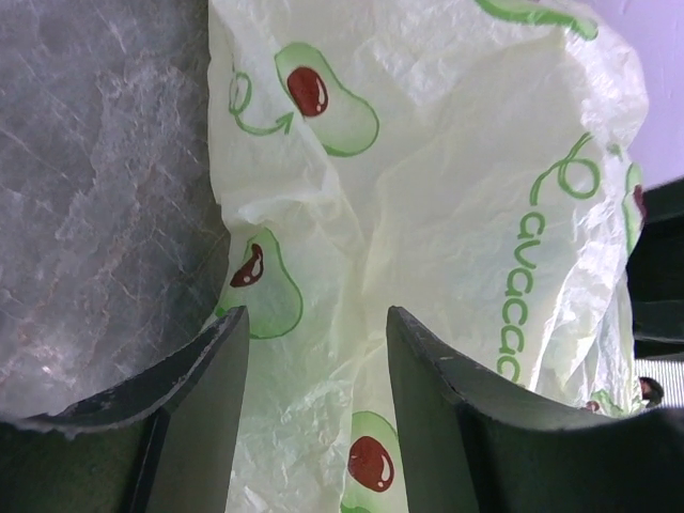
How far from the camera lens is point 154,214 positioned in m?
0.198

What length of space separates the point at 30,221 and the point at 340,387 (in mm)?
124

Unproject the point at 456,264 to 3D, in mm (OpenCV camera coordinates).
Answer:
(42, 3, 173)

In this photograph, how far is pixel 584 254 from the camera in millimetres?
161

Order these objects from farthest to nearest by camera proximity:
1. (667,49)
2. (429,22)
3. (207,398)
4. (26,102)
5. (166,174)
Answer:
(667,49) → (166,174) → (429,22) → (26,102) → (207,398)

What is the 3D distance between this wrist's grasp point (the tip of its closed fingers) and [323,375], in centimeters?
3.4

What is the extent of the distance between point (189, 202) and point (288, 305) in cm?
8.0

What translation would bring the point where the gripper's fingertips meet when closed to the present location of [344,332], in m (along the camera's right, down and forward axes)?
(0.009, 0.010, 0.028)

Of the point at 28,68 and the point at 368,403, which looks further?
the point at 368,403

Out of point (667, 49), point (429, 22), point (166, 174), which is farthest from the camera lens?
point (667, 49)

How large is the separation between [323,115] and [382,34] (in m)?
0.038

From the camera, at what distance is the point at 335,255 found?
17.5 centimetres

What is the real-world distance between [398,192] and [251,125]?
0.208ft

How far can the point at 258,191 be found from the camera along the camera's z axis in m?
0.183

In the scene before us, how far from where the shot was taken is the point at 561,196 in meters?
0.163

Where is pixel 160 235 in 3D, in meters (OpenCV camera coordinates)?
(-0.080, -0.009, 0.201)

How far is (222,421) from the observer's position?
4.04 inches

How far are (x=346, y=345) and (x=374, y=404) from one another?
0.100 feet

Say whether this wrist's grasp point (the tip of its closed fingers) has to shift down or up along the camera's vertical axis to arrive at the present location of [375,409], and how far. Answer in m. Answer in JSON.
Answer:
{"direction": "down", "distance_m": 0.043}

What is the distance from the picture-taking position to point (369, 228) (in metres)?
0.187

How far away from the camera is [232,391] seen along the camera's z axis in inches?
4.49

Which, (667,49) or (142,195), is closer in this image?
(142,195)

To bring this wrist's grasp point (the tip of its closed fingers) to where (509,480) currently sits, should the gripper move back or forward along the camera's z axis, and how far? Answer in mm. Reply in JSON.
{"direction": "back", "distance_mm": 94}

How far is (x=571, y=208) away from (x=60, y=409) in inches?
7.64

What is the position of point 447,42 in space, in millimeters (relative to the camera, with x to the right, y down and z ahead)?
(40, -81, 176)

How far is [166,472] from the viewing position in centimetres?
6.5

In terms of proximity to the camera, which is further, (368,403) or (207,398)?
(368,403)
